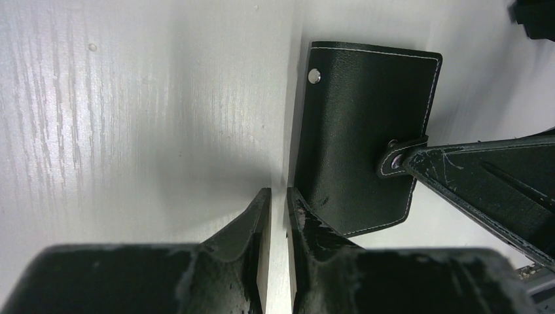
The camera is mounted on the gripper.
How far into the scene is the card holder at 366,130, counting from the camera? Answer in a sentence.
The distance between the camera and the card holder at 366,130 comes out to 145 millimeters.
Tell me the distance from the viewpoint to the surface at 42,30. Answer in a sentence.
From the lens, the surface at 42,30 is about 96 millimeters away.
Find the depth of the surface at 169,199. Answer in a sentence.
From the viewpoint of this photo, the surface at 169,199 is 131 millimeters away.
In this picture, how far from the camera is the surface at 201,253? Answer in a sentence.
From the lens, the surface at 201,253 is about 33 millimeters away.
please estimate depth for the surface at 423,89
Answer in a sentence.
Along the camera's viewing axis, the surface at 423,89 is 154 millimeters out.
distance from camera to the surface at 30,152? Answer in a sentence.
The distance from the camera to the surface at 30,152 is 104 millimeters.
